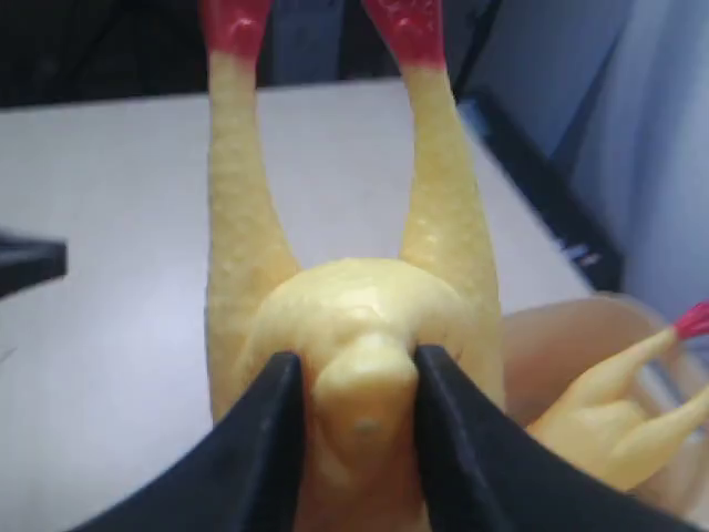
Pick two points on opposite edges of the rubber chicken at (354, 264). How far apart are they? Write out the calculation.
Real span ≈ 8.0 cm
Endpoints: (209, 267), (493, 262)
Span in the image = √((493 - 209)² + (267 - 262)²) = 284 px
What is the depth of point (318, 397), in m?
0.109
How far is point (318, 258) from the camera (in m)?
0.633
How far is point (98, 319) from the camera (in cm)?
53.3
